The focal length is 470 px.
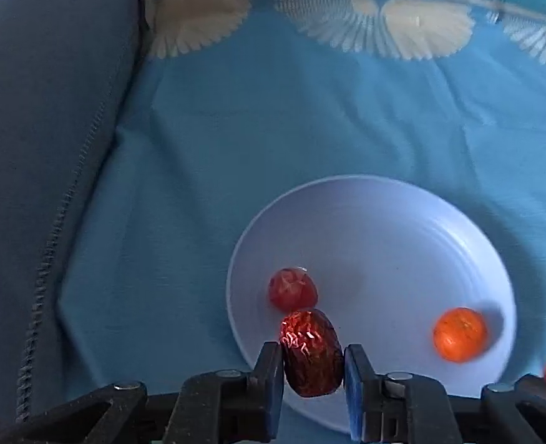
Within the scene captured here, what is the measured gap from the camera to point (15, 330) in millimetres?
237

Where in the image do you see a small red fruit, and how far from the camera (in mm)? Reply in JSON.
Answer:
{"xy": [292, 288], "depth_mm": 295}

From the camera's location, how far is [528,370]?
28.1 centimetres

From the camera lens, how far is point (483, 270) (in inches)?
12.37

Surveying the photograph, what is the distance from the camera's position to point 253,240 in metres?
0.323

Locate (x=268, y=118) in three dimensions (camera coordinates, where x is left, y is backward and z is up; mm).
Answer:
(5, -434, 98)

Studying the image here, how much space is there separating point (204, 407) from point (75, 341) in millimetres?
229

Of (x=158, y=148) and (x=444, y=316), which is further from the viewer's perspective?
(x=158, y=148)

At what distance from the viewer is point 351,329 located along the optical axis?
30.2 cm

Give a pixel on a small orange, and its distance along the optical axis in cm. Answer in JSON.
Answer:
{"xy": [460, 335], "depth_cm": 27.6}

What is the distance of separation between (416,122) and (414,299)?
0.668ft

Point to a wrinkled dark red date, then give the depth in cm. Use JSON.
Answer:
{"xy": [311, 351], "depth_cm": 14.1}

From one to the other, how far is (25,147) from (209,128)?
0.183 m

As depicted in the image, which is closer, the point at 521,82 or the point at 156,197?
the point at 156,197

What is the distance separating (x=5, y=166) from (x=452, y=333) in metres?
0.306

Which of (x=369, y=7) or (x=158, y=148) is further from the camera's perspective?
(x=369, y=7)

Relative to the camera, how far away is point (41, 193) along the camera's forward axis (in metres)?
0.293

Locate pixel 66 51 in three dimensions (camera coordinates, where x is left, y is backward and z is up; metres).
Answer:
(0.176, -0.345, 0.143)

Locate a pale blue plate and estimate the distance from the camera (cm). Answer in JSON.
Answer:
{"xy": [392, 250], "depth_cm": 33.8}

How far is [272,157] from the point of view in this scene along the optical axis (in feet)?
1.323

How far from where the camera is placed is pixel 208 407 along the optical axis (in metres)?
0.086
